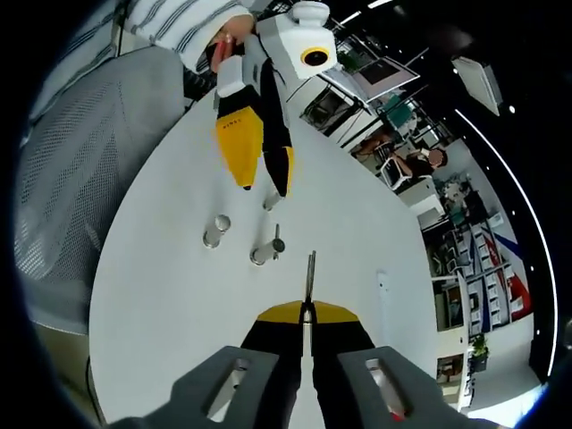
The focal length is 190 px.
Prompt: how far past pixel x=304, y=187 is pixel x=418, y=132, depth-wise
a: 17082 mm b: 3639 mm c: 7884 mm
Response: b: 3639 mm

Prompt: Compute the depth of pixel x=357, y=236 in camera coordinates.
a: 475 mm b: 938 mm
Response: a: 475 mm

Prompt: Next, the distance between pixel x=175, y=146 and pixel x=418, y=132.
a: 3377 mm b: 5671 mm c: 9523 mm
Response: b: 5671 mm

